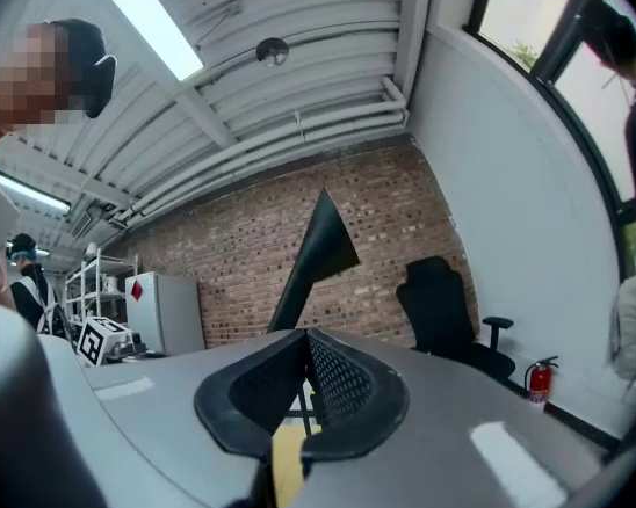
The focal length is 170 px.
am i right that the point at (330, 267) is further from camera than the point at (246, 304)
A) No B) Yes
Answer: A)
The point at (216, 130) or the point at (216, 273), farther from camera?
A) the point at (216, 273) B) the point at (216, 130)
Answer: A)
Work out how far the point at (241, 122) is from the camera's viewpoint.
A) 145cm B) 661cm C) 1409cm D) 310cm
Answer: A)
What's the depth of the point at (233, 110) in this frame?
A) 987cm B) 500cm C) 129cm D) 254cm
Answer: C)
